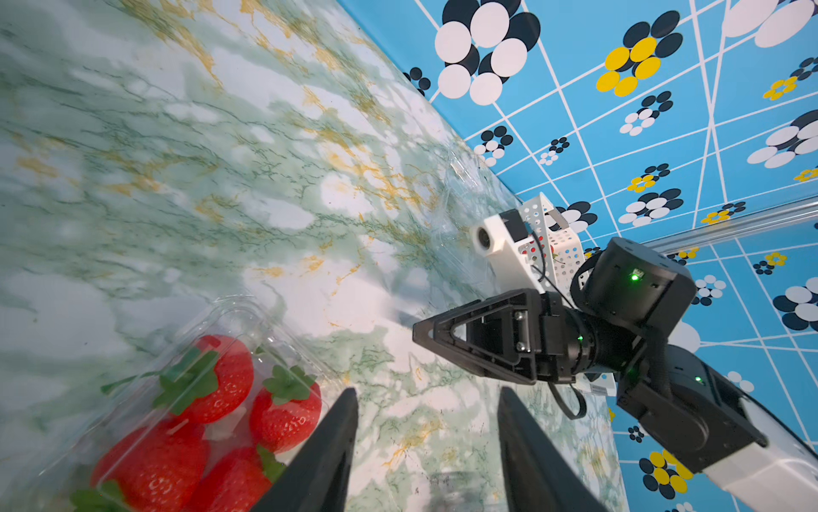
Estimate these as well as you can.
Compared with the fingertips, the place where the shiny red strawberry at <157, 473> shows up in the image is lower.
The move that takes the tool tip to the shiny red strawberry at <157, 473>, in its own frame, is 11.2 cm left, 4.8 cm down and 0.4 cm forward.
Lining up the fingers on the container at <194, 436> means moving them 11.1 cm left and 5.4 cm down.
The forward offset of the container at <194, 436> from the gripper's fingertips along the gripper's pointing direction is 2.2 cm.
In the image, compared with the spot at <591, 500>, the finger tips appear higher.
